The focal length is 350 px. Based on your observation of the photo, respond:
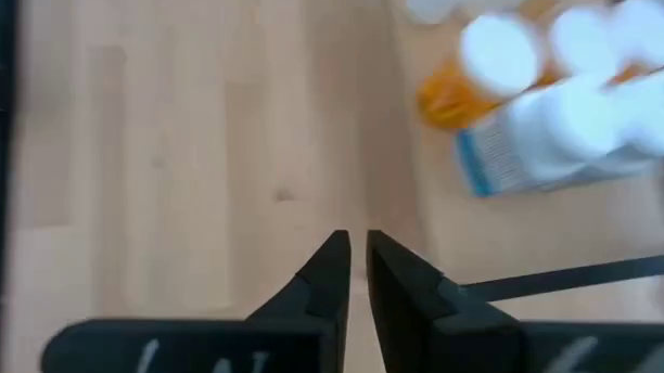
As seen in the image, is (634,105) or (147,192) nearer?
(634,105)

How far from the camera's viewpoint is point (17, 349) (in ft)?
0.964

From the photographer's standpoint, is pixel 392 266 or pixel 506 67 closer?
pixel 392 266

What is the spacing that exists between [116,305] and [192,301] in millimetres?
65

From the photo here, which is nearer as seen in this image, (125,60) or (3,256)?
(3,256)

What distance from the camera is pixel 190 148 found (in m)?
0.348

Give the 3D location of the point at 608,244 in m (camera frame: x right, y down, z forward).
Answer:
(0.335, 0.071, 0.431)

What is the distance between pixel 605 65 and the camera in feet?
0.650

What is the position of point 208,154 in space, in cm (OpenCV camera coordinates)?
(-12.3, -3.2, 35.1)

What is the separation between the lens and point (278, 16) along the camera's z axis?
1.281ft

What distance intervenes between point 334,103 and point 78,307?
311 millimetres

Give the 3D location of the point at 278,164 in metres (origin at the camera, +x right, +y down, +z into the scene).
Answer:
(-0.055, -0.023, 0.364)

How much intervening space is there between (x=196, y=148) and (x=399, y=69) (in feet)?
0.795

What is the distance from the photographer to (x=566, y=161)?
18.6 centimetres

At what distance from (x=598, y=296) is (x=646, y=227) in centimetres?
11.6

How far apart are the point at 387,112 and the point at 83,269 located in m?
0.339

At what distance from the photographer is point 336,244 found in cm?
9.0

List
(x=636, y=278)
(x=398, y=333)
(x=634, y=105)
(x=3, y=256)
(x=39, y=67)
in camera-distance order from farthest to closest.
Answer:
(x=636, y=278) → (x=39, y=67) → (x=3, y=256) → (x=634, y=105) → (x=398, y=333)

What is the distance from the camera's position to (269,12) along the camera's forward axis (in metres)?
0.389

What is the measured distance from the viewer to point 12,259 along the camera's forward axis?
30.3 cm

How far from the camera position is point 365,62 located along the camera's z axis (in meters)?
0.404

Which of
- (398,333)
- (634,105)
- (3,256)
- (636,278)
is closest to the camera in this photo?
(398,333)

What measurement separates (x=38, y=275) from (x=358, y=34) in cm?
39.9
